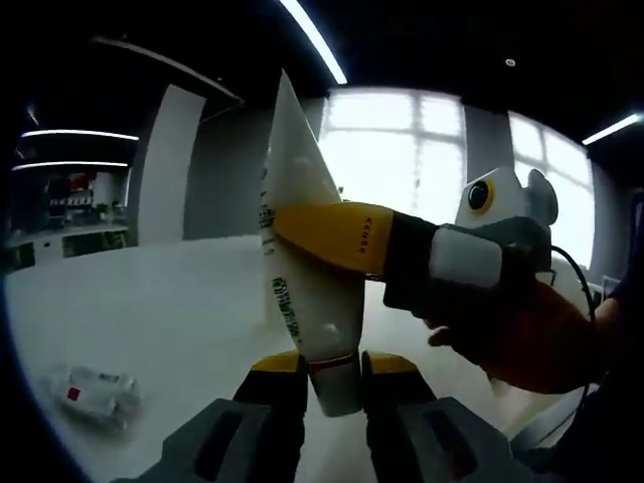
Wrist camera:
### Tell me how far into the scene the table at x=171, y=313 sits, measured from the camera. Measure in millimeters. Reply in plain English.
The table at x=171, y=313 sits 262 mm from the camera.

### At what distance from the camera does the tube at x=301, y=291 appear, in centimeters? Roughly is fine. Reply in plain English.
The distance between the lens and the tube at x=301, y=291 is 8 cm.

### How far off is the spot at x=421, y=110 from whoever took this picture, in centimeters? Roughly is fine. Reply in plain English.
Relative to the camera, the spot at x=421, y=110 sits at a depth of 189 cm.

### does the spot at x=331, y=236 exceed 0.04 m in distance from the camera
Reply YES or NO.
YES

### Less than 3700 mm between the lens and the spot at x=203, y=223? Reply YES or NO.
YES

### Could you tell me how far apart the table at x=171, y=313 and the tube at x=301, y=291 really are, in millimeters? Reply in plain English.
The table at x=171, y=313 and the tube at x=301, y=291 sit about 314 mm from each other.

